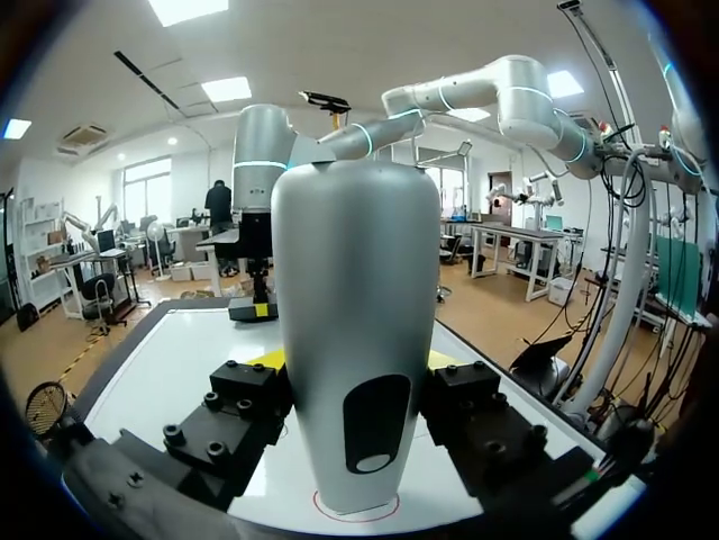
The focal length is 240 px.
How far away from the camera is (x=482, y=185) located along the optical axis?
17.623 feet

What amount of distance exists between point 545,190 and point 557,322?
132.30 inches

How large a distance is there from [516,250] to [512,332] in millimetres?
2066

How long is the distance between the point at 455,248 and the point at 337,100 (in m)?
1.957

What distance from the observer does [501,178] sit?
507.9 centimetres

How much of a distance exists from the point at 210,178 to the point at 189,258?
2.029 meters

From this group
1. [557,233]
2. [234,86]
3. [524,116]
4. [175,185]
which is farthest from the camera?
[175,185]

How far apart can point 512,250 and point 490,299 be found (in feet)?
8.771

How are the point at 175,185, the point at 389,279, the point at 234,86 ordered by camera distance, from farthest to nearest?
the point at 175,185
the point at 234,86
the point at 389,279

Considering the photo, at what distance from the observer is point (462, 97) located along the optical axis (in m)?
0.403

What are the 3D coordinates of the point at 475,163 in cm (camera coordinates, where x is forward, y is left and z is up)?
(521.7, -303.9, 256.7)

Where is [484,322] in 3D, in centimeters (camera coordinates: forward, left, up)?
(188.1, -114.3, -53.4)

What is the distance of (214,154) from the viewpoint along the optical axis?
13.425 feet

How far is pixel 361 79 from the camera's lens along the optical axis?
236.7 centimetres

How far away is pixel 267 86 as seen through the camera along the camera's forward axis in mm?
2281

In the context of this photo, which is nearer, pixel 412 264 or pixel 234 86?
pixel 412 264

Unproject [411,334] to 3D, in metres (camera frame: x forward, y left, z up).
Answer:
(0.072, -0.017, -0.023)

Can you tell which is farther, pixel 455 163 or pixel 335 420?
pixel 455 163

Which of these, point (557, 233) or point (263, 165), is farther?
point (557, 233)

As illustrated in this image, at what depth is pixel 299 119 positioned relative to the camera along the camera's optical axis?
3.557 metres

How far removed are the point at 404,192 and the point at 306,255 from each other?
33mm

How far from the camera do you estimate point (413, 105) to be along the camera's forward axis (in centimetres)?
53.1

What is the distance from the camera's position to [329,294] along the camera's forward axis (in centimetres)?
6.6
